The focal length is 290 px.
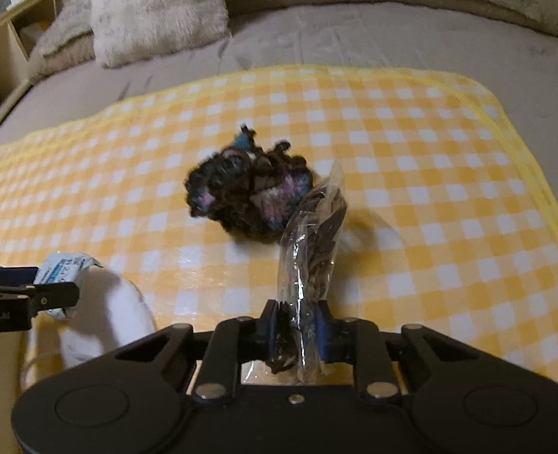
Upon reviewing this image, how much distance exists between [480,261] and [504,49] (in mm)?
536

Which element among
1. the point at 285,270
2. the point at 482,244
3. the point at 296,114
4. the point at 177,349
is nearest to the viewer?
the point at 177,349

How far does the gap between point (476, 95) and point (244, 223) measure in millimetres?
340

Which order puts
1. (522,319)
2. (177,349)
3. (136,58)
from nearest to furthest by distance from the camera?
1. (177,349)
2. (522,319)
3. (136,58)

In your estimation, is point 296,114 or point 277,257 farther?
point 296,114

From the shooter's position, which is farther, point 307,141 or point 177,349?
point 307,141

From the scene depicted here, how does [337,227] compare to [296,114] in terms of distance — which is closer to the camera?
[337,227]

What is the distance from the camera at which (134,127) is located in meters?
0.346

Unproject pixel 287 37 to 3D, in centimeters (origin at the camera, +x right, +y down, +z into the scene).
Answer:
(1.0, -33.6, 43.7)

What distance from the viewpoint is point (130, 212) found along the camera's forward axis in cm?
26.5

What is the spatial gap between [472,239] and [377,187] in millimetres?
93

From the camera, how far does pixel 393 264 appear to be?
0.655 ft

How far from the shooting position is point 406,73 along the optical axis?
33.1cm

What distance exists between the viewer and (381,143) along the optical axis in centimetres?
26.7

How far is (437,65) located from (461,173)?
22.9 cm

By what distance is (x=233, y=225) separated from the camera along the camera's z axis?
22.8 cm

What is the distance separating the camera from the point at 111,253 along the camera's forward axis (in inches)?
9.51

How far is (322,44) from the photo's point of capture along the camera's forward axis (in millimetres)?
403

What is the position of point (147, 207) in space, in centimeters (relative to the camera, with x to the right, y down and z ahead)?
(-12.9, -1.9, 26.4)

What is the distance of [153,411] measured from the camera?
4.6cm

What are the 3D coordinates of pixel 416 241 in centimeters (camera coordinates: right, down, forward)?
(10.5, 1.1, 20.7)

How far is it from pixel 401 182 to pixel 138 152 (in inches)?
11.57

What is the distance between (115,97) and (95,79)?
0.189 metres
